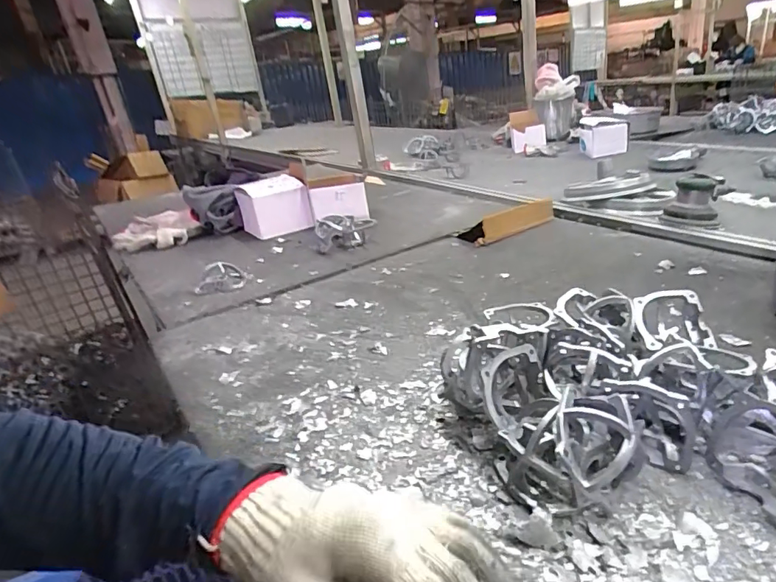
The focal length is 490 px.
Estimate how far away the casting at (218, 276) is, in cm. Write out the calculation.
Edge pixels: (197, 285), (249, 278)
Physical size ≈ 9.5 cm
Size in the image = √((249 - 197)² + (285 - 278)²) = 52 px
Distance = focal length × physical size / size in the image = 490 × 9.5 / 52 = 89.5 cm
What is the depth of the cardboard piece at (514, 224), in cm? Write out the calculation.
Edge pixels: (475, 242), (554, 214)
Physical size ≈ 17.7 cm
Size in the image = √((554 - 475)² + (242 - 214)²) = 84 px
Distance = focal length × physical size / size in the image = 490 × 17.7 / 84 = 103.2 cm
